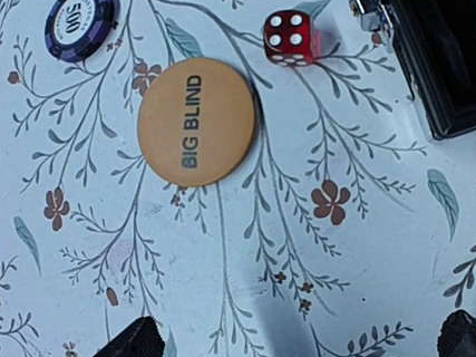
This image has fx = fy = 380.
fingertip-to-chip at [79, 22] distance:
6 inches.
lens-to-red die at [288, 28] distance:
5 inches.
